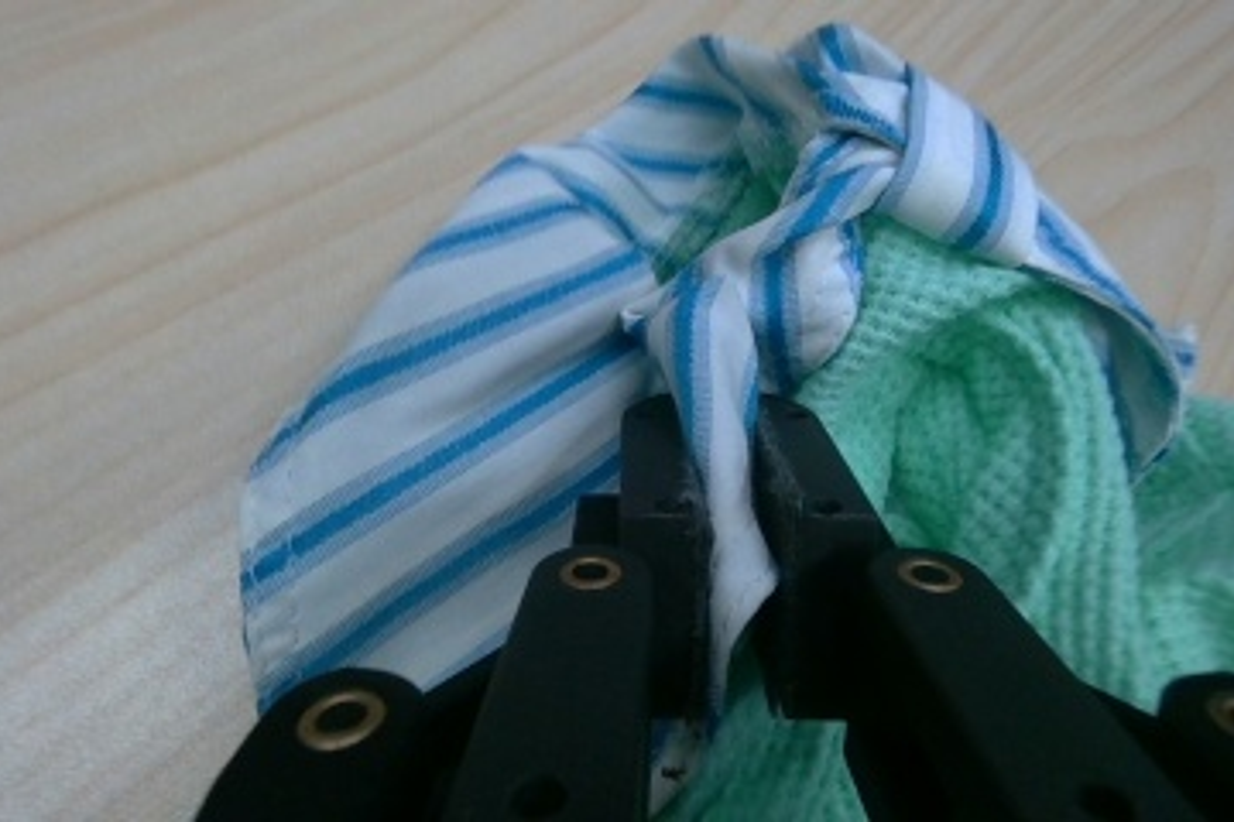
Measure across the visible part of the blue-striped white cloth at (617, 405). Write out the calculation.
True span ≈ 11.6 cm
Edge pixels: (244, 593), (1040, 192)
Span in the image = √((1040 − 244)² + (593 − 192)²) = 891 px
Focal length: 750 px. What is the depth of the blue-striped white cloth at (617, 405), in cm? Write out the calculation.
Depth = focal length × true span / span in the image = 750 × 11.6 / 891 = 9.8 cm
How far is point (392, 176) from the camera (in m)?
0.136
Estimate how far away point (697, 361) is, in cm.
9.3
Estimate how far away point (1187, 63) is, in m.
0.198
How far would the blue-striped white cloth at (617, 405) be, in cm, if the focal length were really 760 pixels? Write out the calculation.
Depth = focal length × true span / span in the image = 760 × 11.6 / 891 = 9.9 cm
